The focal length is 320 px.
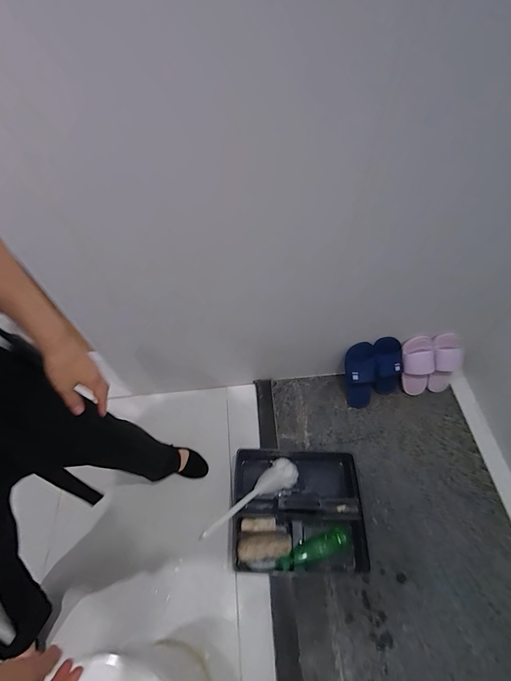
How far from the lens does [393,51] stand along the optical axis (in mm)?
109

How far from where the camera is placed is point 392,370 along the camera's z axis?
111.0cm

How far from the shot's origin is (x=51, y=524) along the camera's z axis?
104.2 cm

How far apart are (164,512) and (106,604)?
0.890 feet

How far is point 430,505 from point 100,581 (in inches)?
41.13

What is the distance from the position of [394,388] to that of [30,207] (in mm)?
1193

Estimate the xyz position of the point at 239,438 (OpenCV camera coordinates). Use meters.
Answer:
(-0.057, 0.349, 1.144)

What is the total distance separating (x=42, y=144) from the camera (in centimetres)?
52.4

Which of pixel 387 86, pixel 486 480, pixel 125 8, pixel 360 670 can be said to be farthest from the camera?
pixel 486 480

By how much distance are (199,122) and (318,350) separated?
34.32 inches

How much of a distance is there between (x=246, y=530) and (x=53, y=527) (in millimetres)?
649

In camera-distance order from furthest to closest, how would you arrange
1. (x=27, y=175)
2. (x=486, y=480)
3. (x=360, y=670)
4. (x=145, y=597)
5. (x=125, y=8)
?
(x=486, y=480), (x=145, y=597), (x=360, y=670), (x=27, y=175), (x=125, y=8)

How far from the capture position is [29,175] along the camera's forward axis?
0.567 metres

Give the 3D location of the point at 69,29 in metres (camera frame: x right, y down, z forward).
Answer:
(-0.221, -0.369, 0.379)

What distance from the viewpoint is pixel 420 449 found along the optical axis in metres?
1.098

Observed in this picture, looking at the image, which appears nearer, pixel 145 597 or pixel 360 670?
pixel 360 670

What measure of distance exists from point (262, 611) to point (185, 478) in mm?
488

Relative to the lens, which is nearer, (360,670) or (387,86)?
(387,86)

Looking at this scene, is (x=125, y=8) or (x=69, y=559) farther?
(x=69, y=559)

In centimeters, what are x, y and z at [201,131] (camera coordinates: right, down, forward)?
(-6.7, -25.9, 39.5)

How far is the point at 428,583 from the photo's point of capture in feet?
2.987

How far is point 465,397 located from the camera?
1.179 m

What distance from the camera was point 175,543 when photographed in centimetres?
102.3
